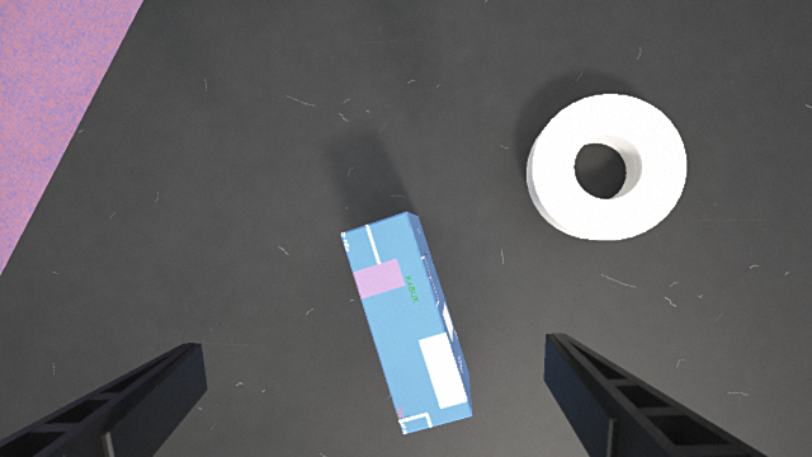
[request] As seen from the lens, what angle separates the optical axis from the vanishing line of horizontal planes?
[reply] 83°
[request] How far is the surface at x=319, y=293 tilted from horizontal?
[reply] 0°
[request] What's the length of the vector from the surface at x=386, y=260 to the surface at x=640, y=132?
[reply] 13.7 centimeters
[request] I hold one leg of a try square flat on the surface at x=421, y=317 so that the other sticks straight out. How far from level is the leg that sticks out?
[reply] 90°
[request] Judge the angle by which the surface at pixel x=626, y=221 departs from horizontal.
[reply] 0°
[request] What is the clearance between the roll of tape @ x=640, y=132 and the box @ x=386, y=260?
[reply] 6.1 centimeters
